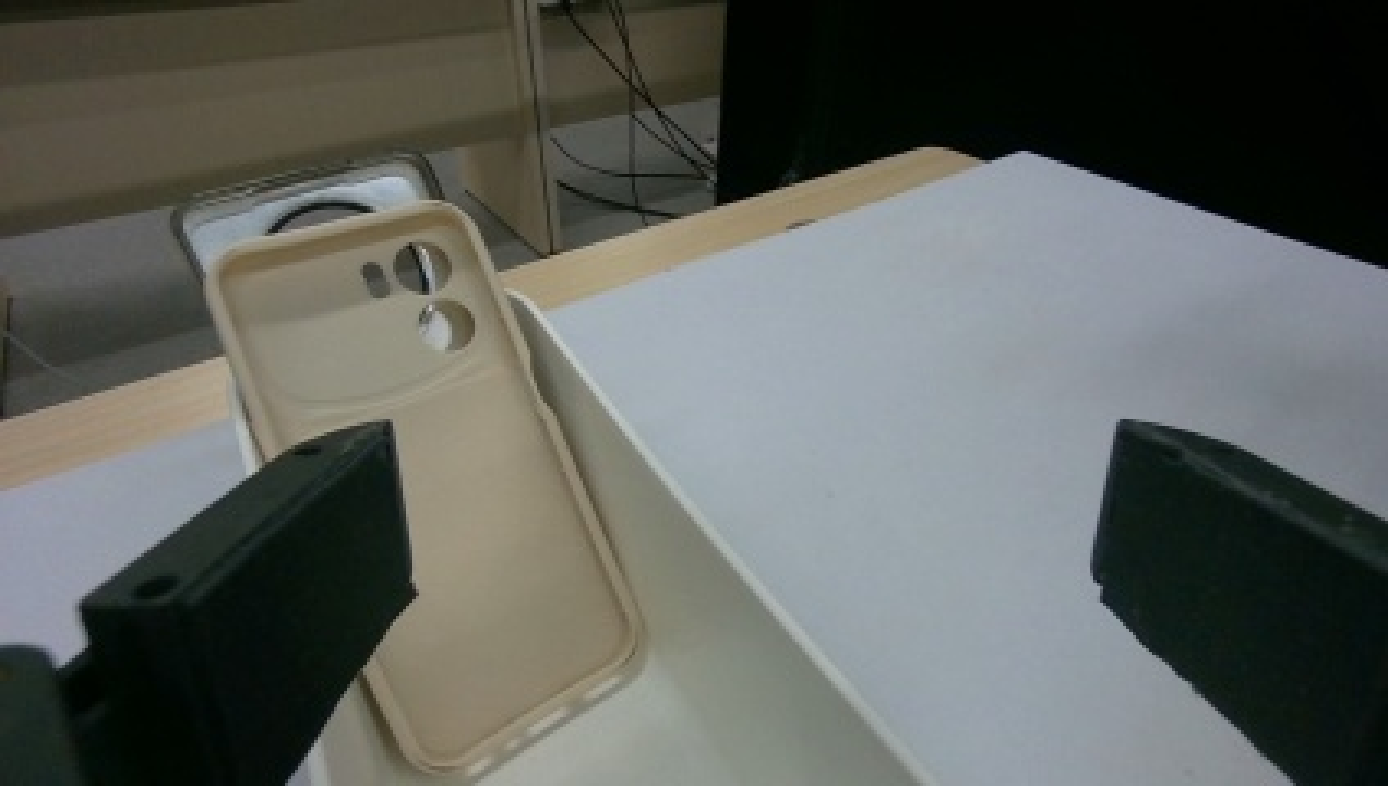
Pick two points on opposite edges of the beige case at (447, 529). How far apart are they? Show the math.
Actual size ≈ 17.1 cm
Endpoints: (320, 227), (534, 734)
Size in the image = √((534 - 320)² + (734 - 227)²) = 550 px
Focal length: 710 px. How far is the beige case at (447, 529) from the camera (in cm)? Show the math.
Distance from the camera = focal length × actual size / size in the image = 710 × 17.1 / 550 = 22.1 cm
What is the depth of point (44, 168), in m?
1.241
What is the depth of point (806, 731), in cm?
16.0
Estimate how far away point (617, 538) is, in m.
0.239
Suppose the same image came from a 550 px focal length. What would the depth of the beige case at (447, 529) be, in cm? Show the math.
Distance from the camera = focal length × actual size / size in the image = 550 × 17.1 / 550 = 17.1 cm
